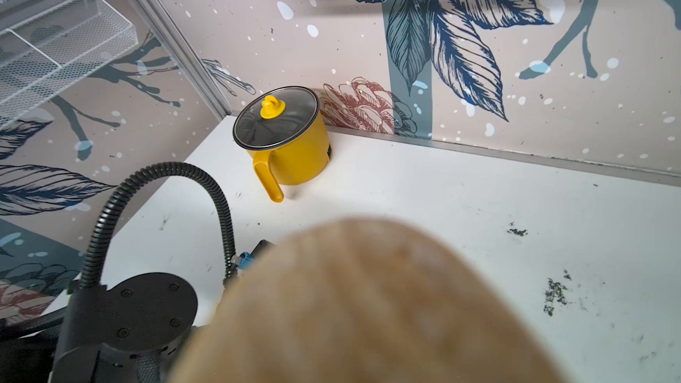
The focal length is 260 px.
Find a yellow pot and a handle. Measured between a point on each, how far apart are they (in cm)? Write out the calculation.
Yellow pot: pixel (278, 129), depth ≈ 47.4 cm
Handle: pixel (262, 170), depth ≈ 45.8 cm
Difference in the image plane ≈ 7.2 cm
Depth difference = 47.4 - 45.8 = 1.6 cm
Straight-line distance = sqrt(difference in the image plane^2 + depth difference^2) = sqrt(7.2^2 + 1.6^2) = 7.4 cm
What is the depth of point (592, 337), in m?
0.323
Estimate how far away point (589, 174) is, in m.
0.447
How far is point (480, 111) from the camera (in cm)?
50.1
